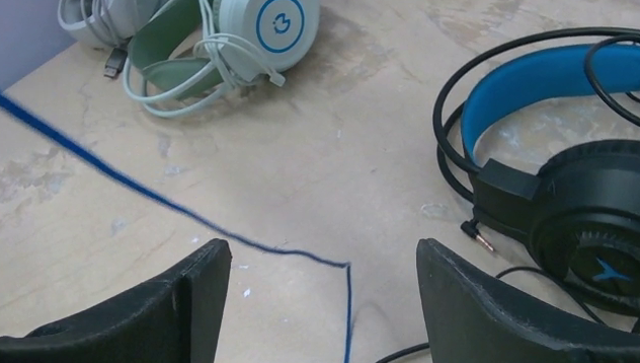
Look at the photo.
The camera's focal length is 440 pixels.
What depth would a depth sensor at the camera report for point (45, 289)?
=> Roughly 37.2 cm
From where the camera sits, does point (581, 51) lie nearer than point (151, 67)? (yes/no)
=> Yes
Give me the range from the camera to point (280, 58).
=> Roughly 42.4 cm
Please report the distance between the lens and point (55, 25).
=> Roughly 62.1 cm
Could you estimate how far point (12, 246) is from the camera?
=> Roughly 41.2 cm
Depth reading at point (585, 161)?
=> Roughly 21.7 cm
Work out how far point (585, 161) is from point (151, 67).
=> Roughly 38.2 cm
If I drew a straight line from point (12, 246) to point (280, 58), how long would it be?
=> Roughly 30.8 cm
